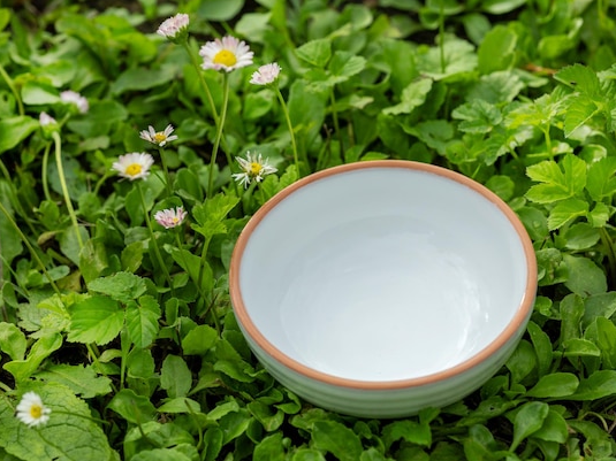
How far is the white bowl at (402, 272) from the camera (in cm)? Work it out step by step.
Endpoints: (228, 288), (538, 288)
Actual size ≈ 15.6 cm
Size in pixels = 538 - 228 = 310 px
Focal length ≈ 1500 px
Distance = focal length · actual size / size in pixels = 1500 · 15.6 / 310 = 75.5 cm
